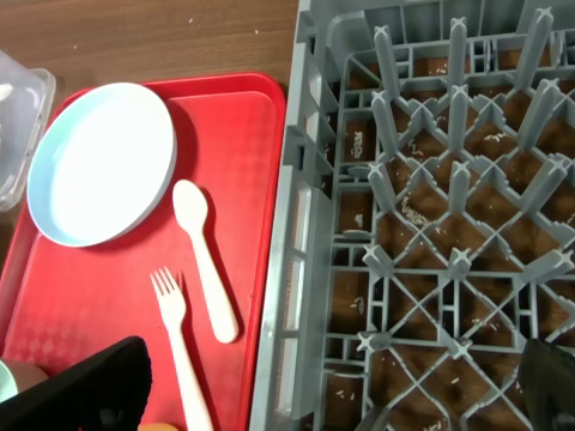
How far is the fingertip position from the spoon @ (191,207)?
a) 16 cm b) 31 cm c) 58 cm
-> b) 31 cm
How much more forward travel do the fingers need to be level with the red tray @ (73,301)?
a) 36 cm b) 24 cm
-> b) 24 cm
Looking at the image, how far left or right of the fingertips is the red tray @ (73,301)?
a) right by 26 cm b) left by 26 cm
-> b) left by 26 cm
